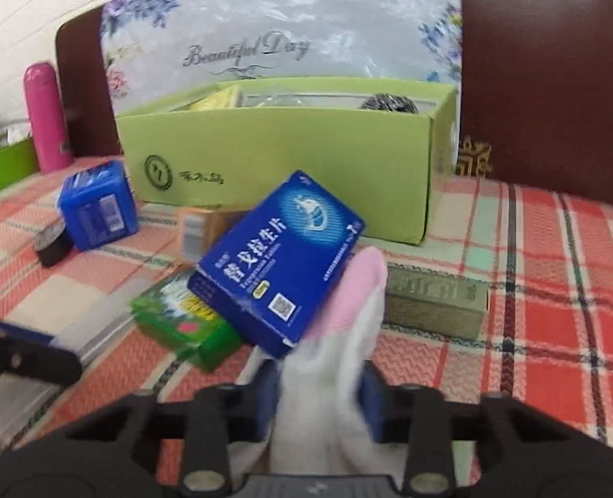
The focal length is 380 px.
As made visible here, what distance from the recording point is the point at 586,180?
31.0cm

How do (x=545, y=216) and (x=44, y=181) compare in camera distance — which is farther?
(x=44, y=181)

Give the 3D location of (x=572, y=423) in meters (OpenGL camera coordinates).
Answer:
(0.118, -0.075, -0.127)

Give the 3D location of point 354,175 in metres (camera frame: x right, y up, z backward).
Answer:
(0.030, 0.047, -0.242)

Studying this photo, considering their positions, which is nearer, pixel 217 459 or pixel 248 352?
pixel 217 459

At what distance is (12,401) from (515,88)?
45.5 cm

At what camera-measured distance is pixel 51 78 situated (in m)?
0.491

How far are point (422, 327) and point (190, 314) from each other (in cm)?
11.4

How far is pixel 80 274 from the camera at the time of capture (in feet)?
0.832

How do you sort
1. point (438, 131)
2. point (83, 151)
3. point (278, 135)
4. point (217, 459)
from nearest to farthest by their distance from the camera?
point (217, 459) → point (438, 131) → point (278, 135) → point (83, 151)

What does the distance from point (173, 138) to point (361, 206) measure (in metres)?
0.163

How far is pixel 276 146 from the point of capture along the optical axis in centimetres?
25.5

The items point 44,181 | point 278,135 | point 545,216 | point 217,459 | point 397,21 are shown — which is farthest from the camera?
point 44,181

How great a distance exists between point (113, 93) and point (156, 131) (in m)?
0.291

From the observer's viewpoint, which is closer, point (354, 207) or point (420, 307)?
point (420, 307)

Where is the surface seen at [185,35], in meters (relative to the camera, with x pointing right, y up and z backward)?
(-0.150, 0.269, -0.411)

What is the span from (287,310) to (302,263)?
0.030 meters

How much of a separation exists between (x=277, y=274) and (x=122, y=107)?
1.552 ft

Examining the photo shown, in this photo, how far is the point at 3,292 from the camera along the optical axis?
0.796 ft

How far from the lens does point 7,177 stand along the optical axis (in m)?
0.505

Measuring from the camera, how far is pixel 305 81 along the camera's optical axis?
38.0 centimetres

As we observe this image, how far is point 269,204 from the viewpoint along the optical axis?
8.04 inches

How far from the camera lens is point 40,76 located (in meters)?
0.474
